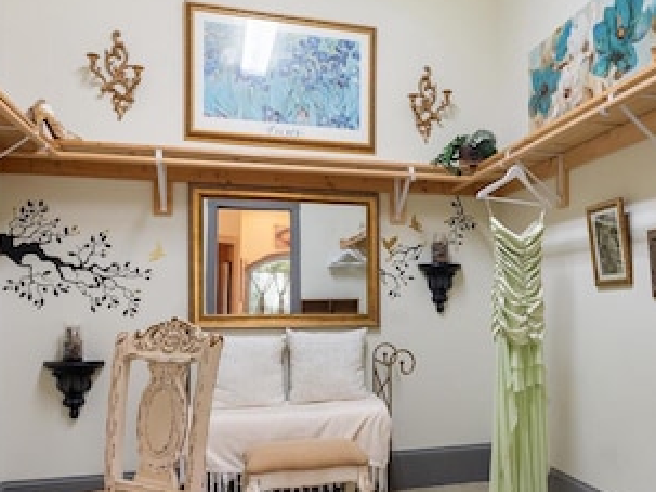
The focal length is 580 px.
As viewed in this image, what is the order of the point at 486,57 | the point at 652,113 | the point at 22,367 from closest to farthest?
the point at 652,113, the point at 22,367, the point at 486,57

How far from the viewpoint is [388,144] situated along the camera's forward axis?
3.90 metres

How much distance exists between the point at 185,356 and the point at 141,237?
5.30 feet

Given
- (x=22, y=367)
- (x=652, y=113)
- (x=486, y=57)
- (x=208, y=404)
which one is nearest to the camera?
(x=208, y=404)

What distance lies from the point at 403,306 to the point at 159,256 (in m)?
1.53

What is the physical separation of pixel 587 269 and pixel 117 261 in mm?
2643

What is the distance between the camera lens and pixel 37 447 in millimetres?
3373

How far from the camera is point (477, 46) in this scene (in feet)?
13.3

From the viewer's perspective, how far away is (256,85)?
3788mm

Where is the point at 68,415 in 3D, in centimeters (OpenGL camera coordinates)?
(-143, -98, -341)

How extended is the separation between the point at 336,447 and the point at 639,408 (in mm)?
1432

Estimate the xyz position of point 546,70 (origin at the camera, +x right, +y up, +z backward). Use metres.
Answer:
(1.30, 1.01, -3.36)

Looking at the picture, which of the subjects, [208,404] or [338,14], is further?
[338,14]

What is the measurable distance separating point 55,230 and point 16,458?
1277 millimetres

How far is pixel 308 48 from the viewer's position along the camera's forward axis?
3854 mm

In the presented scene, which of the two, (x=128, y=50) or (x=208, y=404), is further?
(x=128, y=50)

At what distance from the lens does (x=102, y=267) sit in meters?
3.54

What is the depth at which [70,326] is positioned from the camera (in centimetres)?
346

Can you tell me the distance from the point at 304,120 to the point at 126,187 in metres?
1.13

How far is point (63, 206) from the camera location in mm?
3560

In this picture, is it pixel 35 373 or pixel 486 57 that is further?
pixel 486 57

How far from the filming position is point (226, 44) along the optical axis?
12.4 ft

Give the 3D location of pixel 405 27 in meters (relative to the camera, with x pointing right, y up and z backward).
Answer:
(0.56, 1.43, -3.99)
